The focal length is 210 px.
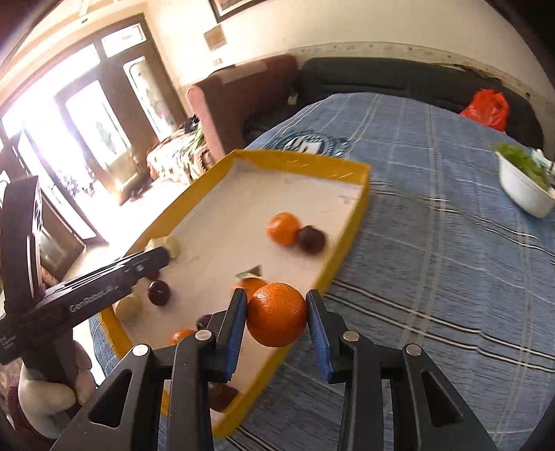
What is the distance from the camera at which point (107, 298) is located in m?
0.093

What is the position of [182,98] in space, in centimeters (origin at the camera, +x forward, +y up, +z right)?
(249.9, 213.5, -139.4)

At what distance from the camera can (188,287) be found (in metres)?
0.223

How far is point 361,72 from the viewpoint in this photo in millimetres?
1021

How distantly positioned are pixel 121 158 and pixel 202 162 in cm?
177.5

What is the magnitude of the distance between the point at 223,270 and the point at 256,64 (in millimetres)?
1558

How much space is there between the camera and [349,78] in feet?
3.593

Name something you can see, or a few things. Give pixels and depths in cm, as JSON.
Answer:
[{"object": "yellow tray", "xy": [347, 241], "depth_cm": 18.9}, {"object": "orange", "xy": [276, 315], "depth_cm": 9.8}]

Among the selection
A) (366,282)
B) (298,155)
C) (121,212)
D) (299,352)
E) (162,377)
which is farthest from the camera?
(121,212)

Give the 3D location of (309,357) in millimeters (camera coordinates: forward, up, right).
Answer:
(151, -95, 29)

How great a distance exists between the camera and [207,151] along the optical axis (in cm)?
144.1

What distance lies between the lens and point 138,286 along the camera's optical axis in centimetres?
24.1

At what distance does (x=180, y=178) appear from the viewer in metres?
1.930

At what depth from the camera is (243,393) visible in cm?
10.9

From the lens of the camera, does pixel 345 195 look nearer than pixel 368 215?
No

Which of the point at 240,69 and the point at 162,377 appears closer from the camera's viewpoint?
the point at 162,377

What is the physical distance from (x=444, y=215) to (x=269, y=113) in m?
1.396

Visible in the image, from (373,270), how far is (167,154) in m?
2.234
